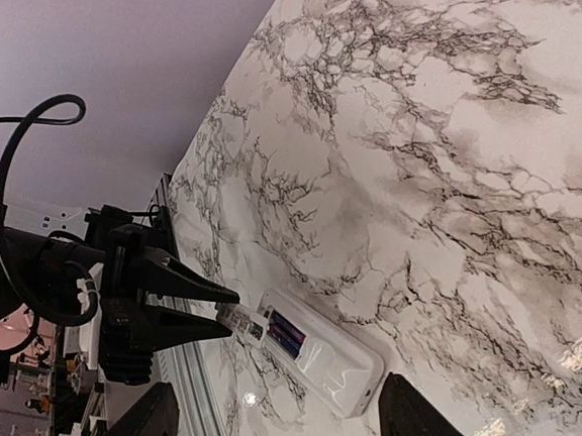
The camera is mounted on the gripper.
- need distance the surface at 115,313 to the surface at 3,427
Use centimeters.
- 351.0 cm
- Okay, the surface at 261,358 versus the surface at 203,388: which one's closer to the camera?
- the surface at 261,358
- Estimate how far from the lens the surface at 3,427 is. Use centimeters.
- 193.2 cm
- What is the distance between the surface at 261,358 and the surface at 475,280, measured point to point? Use centimeters.
- 20.0 cm
- Would you say the surface at 262,322 is behind the surface at 115,313, depth-wise, from the camera's view?
- yes
- The surface at 475,280 is how far from the camera? Use centimeters.
- 17.5 cm
- Tell me the distance between the camera and the surface at 270,275. Use centimeters.
- 32.4 cm
